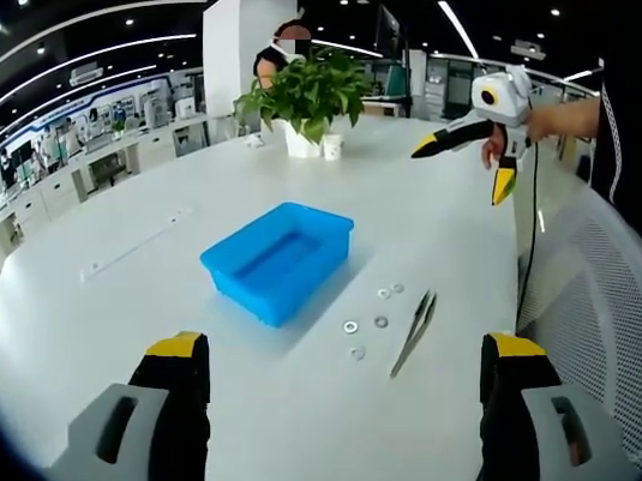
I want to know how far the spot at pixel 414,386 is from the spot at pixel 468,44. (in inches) About 235.9in
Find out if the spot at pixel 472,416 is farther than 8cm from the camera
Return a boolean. True
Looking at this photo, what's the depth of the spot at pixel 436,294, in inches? About 10.8in
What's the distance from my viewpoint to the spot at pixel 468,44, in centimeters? About 338.3cm
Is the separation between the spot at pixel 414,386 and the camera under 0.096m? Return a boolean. False
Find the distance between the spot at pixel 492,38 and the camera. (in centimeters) About 303.0cm
